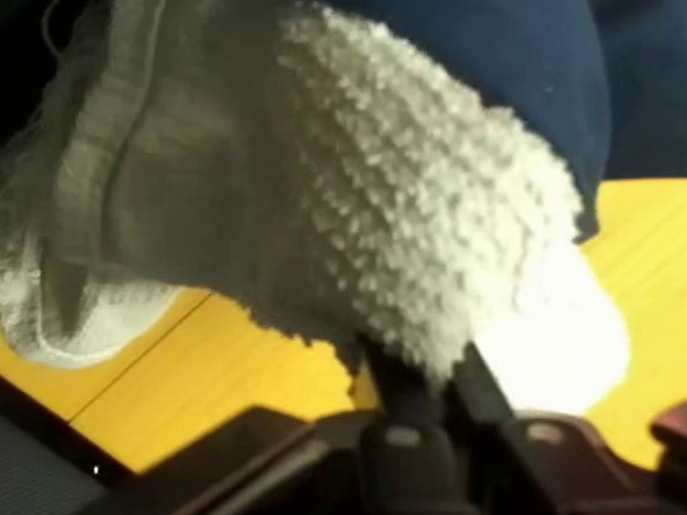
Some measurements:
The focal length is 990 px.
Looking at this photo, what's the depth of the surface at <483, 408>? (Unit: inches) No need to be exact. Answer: 5in
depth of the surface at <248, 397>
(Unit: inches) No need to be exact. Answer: 15in
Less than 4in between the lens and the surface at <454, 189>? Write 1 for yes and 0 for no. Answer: 0
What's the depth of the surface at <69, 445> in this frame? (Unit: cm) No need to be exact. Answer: 39cm
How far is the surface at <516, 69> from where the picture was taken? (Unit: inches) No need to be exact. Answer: 6in
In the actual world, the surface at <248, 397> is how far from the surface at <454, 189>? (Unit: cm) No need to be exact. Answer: 25cm
